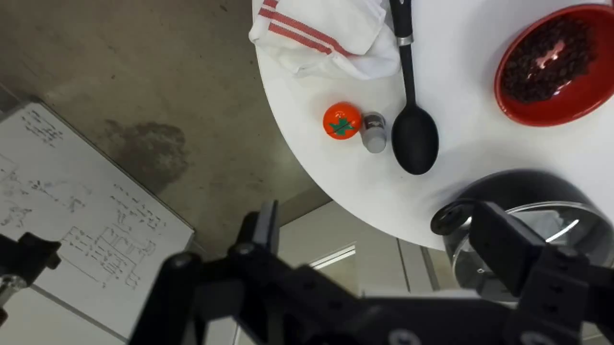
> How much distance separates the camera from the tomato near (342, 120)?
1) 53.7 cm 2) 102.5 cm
1)
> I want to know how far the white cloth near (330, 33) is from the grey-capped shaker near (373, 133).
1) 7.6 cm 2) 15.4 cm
2)
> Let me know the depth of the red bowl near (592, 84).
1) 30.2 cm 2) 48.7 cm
2)
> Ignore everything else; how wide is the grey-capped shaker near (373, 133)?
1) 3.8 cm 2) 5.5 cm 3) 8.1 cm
1)
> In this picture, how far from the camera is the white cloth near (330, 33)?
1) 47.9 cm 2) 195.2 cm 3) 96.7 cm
1)
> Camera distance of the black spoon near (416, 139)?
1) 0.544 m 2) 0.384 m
1)
